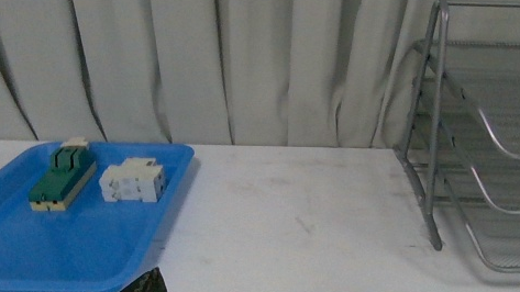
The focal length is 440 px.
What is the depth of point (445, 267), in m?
0.498
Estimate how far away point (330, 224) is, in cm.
57.1
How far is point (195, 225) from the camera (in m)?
0.564
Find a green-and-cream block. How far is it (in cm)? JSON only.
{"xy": [62, 177], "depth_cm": 60.0}
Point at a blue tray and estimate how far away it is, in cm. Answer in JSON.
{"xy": [55, 232], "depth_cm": 54.6}
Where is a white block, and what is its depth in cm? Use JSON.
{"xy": [133, 181], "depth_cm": 58.8}
